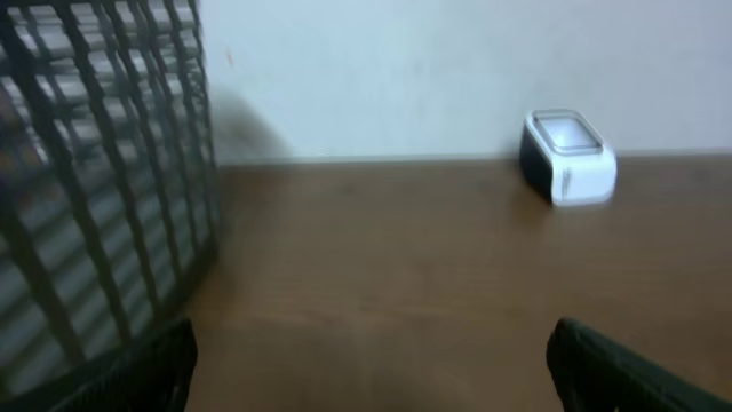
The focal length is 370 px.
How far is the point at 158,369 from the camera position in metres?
0.083

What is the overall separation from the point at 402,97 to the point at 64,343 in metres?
0.497

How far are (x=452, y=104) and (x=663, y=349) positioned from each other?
0.411 metres

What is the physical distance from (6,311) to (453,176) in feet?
1.658

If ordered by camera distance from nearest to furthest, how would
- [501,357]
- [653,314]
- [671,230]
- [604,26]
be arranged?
[501,357] < [653,314] < [671,230] < [604,26]

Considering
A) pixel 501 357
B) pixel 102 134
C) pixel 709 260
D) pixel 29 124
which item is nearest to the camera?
pixel 29 124

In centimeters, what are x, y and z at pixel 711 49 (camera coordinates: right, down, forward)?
(50.6, -23.3, 54.5)

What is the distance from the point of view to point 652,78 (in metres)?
0.564

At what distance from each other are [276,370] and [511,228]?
0.305 metres

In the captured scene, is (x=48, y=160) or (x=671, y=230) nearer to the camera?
(x=48, y=160)

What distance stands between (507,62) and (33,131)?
1.814 feet

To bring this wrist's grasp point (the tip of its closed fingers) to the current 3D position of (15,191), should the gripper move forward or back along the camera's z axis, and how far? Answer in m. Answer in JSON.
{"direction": "forward", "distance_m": 0.062}

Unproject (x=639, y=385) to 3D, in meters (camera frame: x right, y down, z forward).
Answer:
(0.048, 0.031, 0.065)

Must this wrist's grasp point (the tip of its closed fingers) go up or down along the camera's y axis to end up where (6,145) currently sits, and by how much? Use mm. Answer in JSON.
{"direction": "up", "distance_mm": 59}

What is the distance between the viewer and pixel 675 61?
55.1 cm

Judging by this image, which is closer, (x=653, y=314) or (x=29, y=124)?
(x=29, y=124)

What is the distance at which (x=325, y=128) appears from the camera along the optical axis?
60.0cm

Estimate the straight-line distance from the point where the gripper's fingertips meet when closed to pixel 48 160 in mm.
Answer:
177

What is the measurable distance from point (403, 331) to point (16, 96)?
0.282 meters

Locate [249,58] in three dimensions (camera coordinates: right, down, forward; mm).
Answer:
(-176, -218, 544)

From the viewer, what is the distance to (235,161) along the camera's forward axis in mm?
628

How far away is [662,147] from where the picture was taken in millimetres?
625

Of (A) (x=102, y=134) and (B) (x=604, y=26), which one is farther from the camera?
(B) (x=604, y=26)

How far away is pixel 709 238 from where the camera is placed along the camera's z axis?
0.413 m

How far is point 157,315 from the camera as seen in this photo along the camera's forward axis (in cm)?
29.1

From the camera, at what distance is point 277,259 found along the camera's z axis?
15.84 inches

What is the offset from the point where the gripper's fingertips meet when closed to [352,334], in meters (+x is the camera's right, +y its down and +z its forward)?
(-0.013, 0.074, 0.216)
